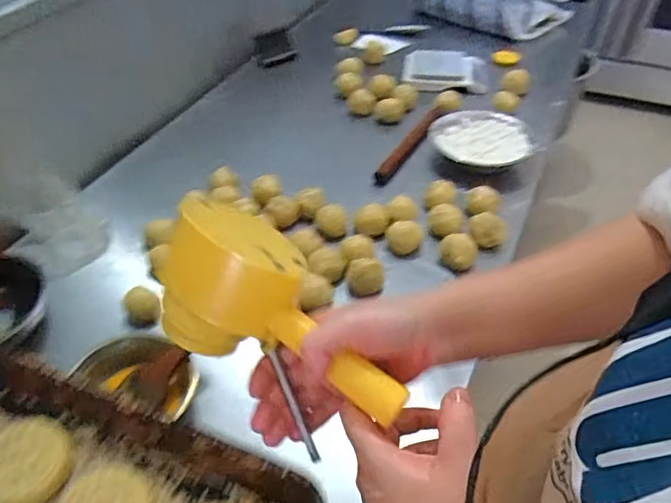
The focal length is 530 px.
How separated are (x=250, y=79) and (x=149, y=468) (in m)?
1.136

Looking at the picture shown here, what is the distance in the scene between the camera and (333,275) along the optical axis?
79.0 centimetres

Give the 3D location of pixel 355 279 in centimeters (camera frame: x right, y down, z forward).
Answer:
(2.9, 4.4, 79.8)

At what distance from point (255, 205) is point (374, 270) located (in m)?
0.259

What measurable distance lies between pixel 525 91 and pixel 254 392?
1157 millimetres

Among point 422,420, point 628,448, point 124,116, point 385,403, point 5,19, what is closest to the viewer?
point 628,448

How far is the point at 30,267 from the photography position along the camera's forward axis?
0.803 m

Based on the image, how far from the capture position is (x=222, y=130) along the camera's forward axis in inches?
50.22

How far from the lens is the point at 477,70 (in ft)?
4.230

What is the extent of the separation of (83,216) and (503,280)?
807 millimetres

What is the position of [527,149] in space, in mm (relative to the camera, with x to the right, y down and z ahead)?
(360, -189, 1044)

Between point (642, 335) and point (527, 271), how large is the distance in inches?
4.72

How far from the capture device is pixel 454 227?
2.864 ft

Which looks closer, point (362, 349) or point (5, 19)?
point (362, 349)

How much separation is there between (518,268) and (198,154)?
3.116 feet

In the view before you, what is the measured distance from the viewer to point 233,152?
1301 mm

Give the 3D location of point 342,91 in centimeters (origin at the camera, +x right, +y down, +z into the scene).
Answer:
(1.1, -35.6, 123.2)

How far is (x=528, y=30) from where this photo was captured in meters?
1.461

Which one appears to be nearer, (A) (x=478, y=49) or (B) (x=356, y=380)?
(B) (x=356, y=380)

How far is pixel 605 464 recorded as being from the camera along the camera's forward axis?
0.256m

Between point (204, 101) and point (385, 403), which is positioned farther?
point (204, 101)

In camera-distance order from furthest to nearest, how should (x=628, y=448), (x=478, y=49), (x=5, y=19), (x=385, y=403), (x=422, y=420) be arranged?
(x=478, y=49) → (x=5, y=19) → (x=422, y=420) → (x=385, y=403) → (x=628, y=448)

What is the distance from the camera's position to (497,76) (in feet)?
4.265
